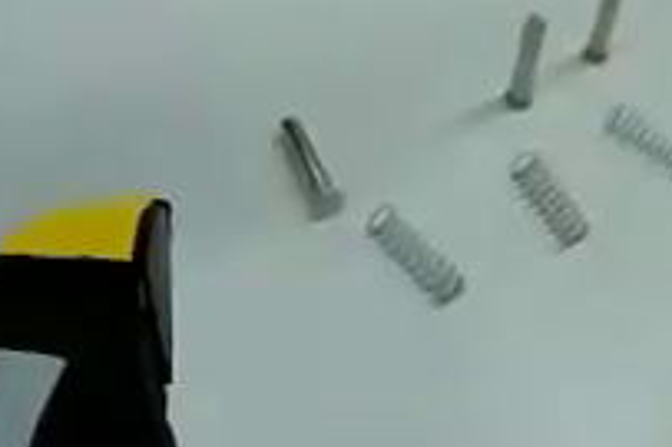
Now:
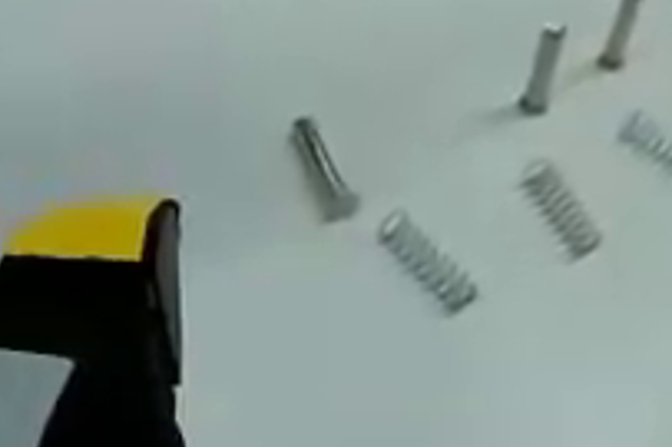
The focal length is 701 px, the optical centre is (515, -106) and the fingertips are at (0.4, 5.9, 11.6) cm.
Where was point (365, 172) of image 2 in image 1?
[351, 170]
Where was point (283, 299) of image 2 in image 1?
[273, 295]
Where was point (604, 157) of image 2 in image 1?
[590, 149]
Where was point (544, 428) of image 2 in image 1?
[535, 419]
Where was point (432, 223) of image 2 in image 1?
[419, 217]
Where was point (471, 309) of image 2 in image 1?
[460, 301]
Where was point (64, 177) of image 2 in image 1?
[54, 184]
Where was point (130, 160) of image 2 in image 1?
[119, 166]
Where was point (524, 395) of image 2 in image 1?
[514, 386]
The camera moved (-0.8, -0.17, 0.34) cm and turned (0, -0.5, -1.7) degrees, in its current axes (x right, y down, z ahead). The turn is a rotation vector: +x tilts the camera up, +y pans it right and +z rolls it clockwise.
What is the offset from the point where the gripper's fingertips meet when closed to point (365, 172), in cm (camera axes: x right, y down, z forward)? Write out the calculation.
In image 1: (351, 170)
Lens distortion: too large to triangulate
Depth by eye: about 31.4 cm
Right of the camera: about -7.2 cm
Down from the camera: about 13.4 cm
Offset = (right, down, depth) - fingertips = (-7.2, 13.4, 31.4) - (0.4, 5.9, 11.6) = (-7.6, 7.5, 19.8) cm
Between the fingers? no
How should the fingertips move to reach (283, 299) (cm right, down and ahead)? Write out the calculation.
In image 1: (273, 295)
Lens distortion: too large to triangulate
Depth by eye: about 24.1 cm
Right of the camera: about -9.5 cm
Down from the camera: about 16.5 cm
Offset = (right, down, depth) - fingertips = (-9.5, 16.5, 24.1) - (0.4, 5.9, 11.6) = (-9.9, 10.6, 12.5) cm
Between the fingers? no
